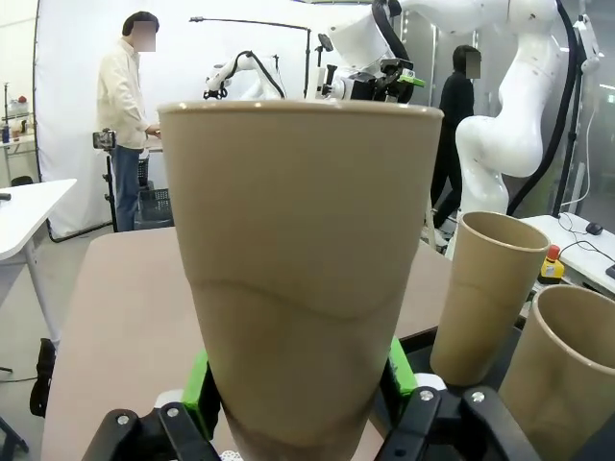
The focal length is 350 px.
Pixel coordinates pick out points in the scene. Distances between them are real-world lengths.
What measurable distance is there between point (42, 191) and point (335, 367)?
1158mm

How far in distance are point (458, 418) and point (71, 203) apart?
3.142 m

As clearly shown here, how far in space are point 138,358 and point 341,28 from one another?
2.077ft

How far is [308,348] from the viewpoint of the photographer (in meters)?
0.082

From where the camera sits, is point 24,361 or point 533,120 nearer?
point 533,120

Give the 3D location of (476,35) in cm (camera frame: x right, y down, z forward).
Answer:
(165.0, -191.6, 263.0)

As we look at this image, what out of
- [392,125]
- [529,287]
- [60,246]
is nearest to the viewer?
[392,125]

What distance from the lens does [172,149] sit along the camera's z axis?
68mm

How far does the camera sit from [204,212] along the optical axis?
71mm

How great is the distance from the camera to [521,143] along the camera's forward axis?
55.1 cm

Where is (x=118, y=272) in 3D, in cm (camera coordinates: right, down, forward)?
(-27.1, 5.2, 46.5)

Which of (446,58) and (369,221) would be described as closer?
(369,221)

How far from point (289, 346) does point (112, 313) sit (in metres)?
0.376

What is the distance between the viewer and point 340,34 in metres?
0.589

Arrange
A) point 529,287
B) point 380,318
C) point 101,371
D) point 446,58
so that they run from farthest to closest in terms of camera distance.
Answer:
point 446,58 > point 101,371 > point 529,287 > point 380,318

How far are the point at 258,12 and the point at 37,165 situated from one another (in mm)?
2353

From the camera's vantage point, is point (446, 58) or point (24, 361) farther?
point (446, 58)

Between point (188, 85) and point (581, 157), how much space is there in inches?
126.27

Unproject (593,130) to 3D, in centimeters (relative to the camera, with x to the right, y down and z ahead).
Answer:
(216.1, -79.3, 184.5)

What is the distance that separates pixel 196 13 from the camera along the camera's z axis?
244.5 centimetres

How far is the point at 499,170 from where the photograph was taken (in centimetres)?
61.5

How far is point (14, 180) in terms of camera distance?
254.7 centimetres

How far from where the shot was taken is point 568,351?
12.3cm
